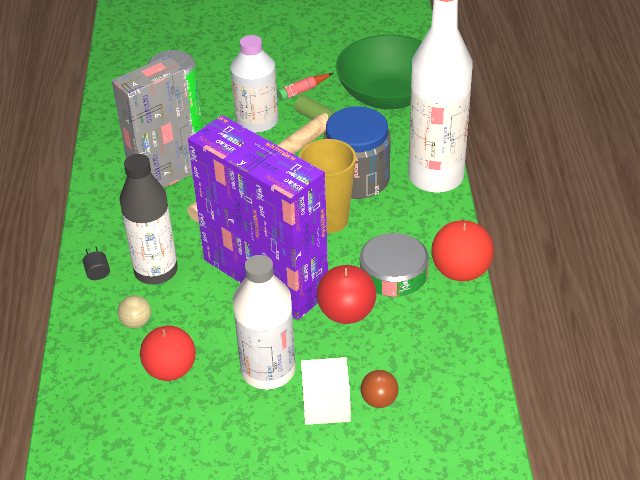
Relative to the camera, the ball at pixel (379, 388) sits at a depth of 1.3 meters.
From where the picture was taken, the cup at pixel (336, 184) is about 1.5 meters away.
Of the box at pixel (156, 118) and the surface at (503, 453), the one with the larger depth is the box at pixel (156, 118).
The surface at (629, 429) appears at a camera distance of 2.3 meters.
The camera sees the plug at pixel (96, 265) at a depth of 1.5 meters.
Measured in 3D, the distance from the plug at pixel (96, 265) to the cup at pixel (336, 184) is 0.3 meters.
